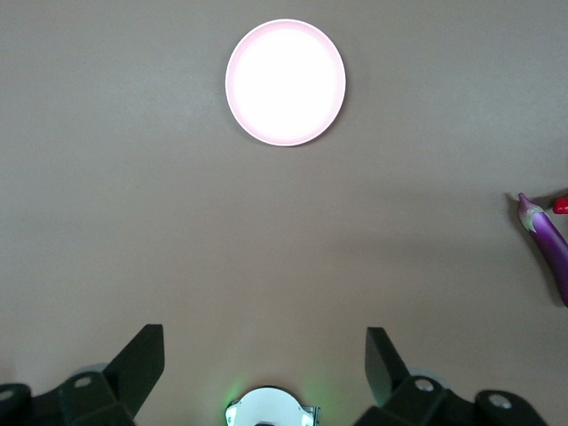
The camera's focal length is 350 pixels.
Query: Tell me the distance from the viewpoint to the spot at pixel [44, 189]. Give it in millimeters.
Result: 659 millimeters
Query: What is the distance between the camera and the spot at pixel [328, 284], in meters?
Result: 0.66 meters
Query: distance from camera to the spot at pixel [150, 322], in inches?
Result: 28 inches
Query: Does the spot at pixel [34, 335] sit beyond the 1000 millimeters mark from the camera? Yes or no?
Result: no
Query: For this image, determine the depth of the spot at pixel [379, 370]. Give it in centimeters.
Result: 13 centimeters
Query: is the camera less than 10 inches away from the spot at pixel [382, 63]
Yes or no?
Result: no
